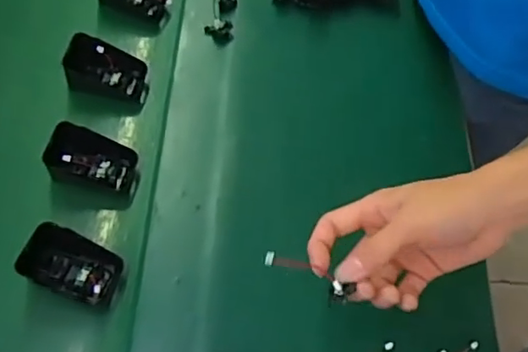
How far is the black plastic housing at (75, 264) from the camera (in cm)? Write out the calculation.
Endpoints: (26, 242), (117, 288)
Physical size ≈ 7.7 cm
Size in the image = √((117 - 26)² + (288 - 242)²) = 102 px
Focal length ≈ 590 px
Depth = focal length · physical size / size in the image = 590 · 7.7 / 102 = 44.5 cm
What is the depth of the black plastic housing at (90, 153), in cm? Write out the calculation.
Endpoints: (46, 146), (137, 176)
Physical size ≈ 8.1 cm
Size in the image = √((137 - 46)² + (176 - 146)²) = 96 px
Depth = focal length · physical size / size in the image = 590 · 8.1 / 96 = 49.8 cm
